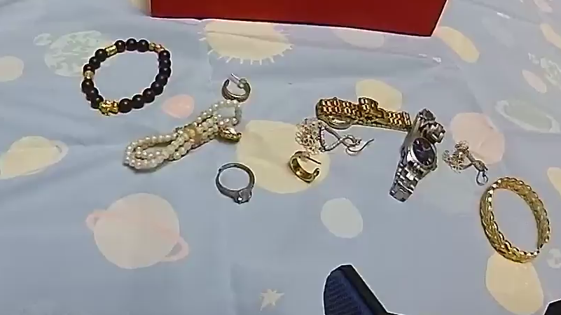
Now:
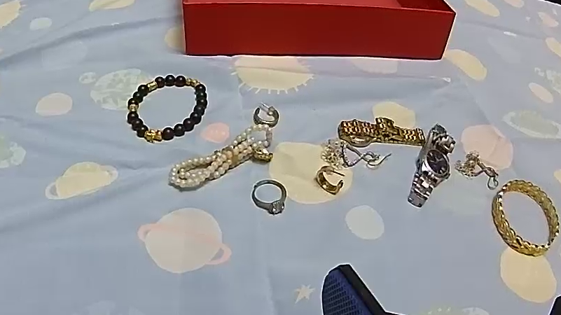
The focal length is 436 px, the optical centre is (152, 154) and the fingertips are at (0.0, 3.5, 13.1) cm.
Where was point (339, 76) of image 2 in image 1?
[319, 48]
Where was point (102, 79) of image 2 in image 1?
[58, 41]
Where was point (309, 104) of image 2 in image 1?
[284, 77]
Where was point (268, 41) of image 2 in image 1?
[243, 5]
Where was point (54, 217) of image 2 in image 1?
out of view
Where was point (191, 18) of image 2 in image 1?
out of view
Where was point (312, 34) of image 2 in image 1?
[291, 0]
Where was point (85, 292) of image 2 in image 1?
[26, 288]
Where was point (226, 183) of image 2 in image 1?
[188, 165]
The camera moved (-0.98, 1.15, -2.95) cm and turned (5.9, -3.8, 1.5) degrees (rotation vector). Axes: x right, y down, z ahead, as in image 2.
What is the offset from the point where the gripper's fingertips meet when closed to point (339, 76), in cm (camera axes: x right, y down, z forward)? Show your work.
Match in image 1: (319, 48)
Lens distortion: too large to triangulate
Depth by eye ~ 31.5 cm
Right of the camera ~ 14.6 cm
Down from the camera ~ -6.1 cm
Offset = (right, down, depth) - fingertips = (14.6, -6.1, 31.5) - (0.0, 3.5, 13.1) = (14.6, -9.6, 18.4) cm
Between the fingers? no
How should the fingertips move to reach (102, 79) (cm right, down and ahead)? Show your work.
Match in image 1: (58, 41)
Lens distortion: too large to triangulate
Depth by eye ~ 34.5 cm
Right of the camera ~ -4.0 cm
Down from the camera ~ -6.1 cm
Offset = (right, down, depth) - fingertips = (-4.0, -6.1, 34.5) - (0.0, 3.5, 13.1) = (-4.0, -9.6, 21.4) cm
Between the fingers? no
